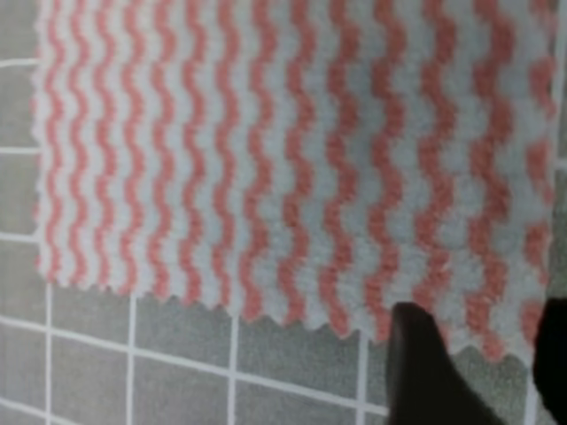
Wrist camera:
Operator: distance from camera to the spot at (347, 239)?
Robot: About 6.7 in.
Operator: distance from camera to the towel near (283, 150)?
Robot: About 7.0 in.
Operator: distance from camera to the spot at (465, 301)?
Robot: About 6.0 in.
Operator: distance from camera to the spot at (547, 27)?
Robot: About 5.6 in.
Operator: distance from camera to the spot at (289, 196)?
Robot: About 7.0 in.
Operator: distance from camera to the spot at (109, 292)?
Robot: About 8.7 in.
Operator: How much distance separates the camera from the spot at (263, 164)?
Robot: About 7.2 in.
